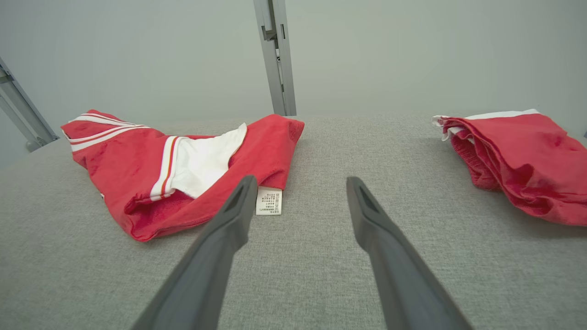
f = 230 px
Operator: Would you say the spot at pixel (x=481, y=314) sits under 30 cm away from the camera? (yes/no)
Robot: Yes.
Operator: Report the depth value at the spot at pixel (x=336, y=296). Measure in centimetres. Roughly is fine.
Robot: Looks like 16 cm.
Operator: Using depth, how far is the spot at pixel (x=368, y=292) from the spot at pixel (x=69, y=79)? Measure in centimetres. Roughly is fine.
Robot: approx 109 cm
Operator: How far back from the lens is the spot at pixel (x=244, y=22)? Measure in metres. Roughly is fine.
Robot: 0.60 m or so.
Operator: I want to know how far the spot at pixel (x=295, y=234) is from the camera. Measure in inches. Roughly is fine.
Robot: The depth is 8 in.
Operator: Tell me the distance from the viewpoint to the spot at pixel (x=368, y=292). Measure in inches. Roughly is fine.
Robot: Roughly 6 in from the viewpoint.
